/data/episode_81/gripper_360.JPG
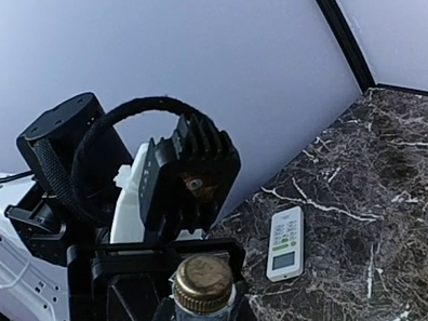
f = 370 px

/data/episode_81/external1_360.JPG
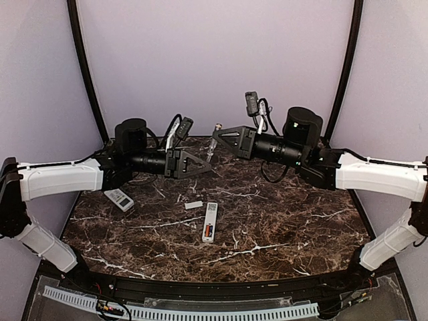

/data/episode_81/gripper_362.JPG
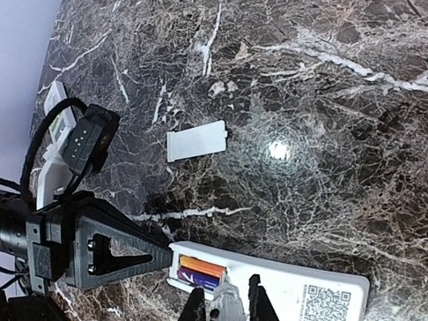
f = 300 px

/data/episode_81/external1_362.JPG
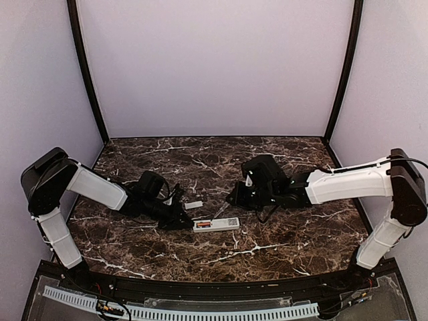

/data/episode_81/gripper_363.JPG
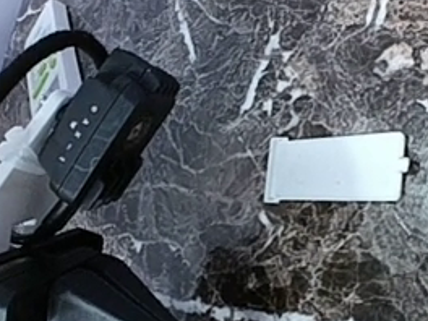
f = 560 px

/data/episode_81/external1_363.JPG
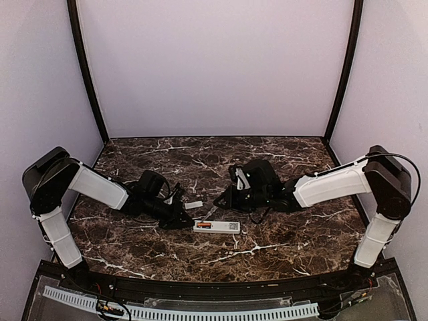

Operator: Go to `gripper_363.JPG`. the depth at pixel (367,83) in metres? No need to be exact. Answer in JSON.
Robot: {"value_m": 0.20}
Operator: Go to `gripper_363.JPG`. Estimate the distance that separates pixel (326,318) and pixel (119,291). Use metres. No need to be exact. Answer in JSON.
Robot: {"value_m": 0.08}
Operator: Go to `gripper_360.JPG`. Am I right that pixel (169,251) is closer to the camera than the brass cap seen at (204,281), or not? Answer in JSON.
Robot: {"value": false}
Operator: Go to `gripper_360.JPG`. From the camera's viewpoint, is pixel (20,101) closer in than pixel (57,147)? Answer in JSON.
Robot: {"value": false}
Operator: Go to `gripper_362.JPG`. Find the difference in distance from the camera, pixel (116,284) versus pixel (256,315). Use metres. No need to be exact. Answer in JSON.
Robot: {"value_m": 0.23}
